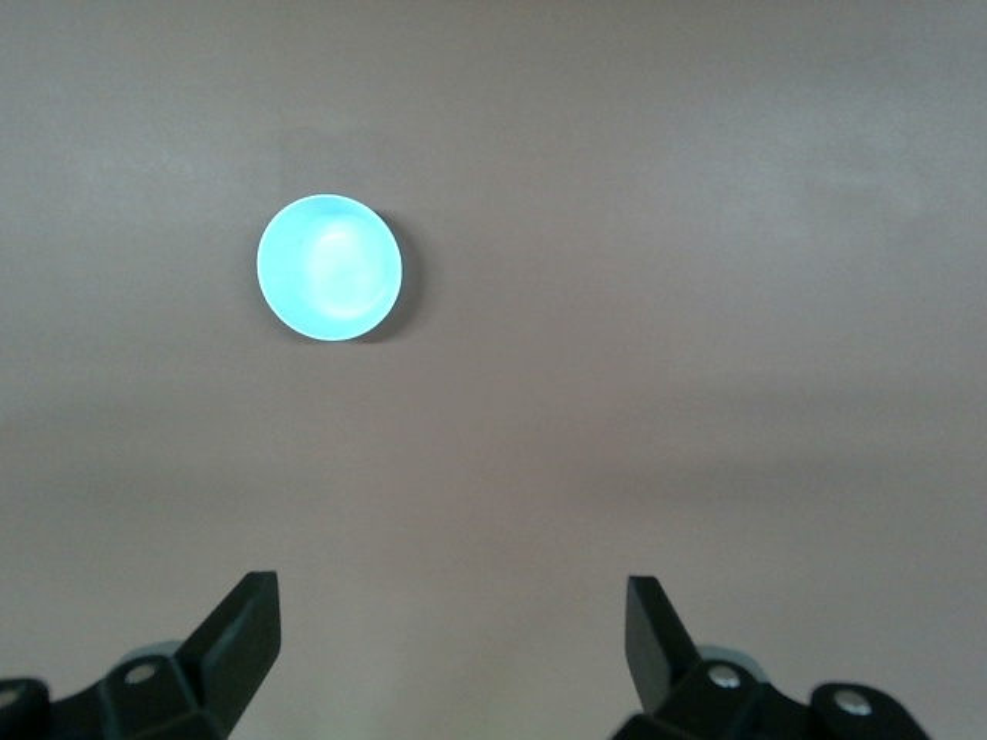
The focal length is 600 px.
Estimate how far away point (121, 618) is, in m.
0.578
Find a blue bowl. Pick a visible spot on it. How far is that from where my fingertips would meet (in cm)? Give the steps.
Where the fingertips would meet: at (458, 589), depth: about 16.4 cm
Blue bowl: at (327, 253), depth: about 52.2 cm
Ahead = object depth - fingertip depth = 52.2 - 16.4 = 35.8 cm
Right of the fingertips: about -13.8 cm
Down from the fingertips: about -16.4 cm
Straight-line distance = sqrt(ahead^2 + right^2 + down^2) = sqrt(35.8^2 + (-13.8)^2 + (-16.4)^2) = 41.7 cm
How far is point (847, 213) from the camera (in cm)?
52.5
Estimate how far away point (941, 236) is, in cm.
53.0
